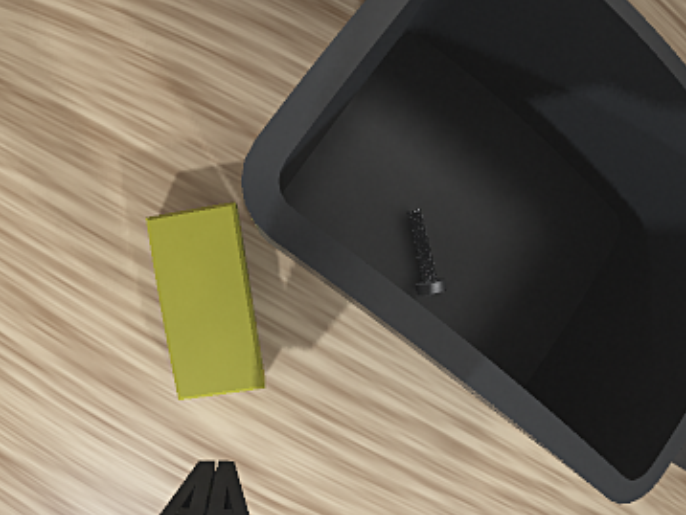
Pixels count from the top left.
Q: distance between the block located at 205,301 and the bin located at 525,192? A rough figure will do. Tell me briefly.
roughly 0.11 metres
Verify: the bin located at 525,192 has smaller depth from the camera than the block located at 205,301.
No.
Quick one: depth of the bolt located at 424,259? A rough figure will do. Tell me briefly.
Its depth is about 0.15 metres.
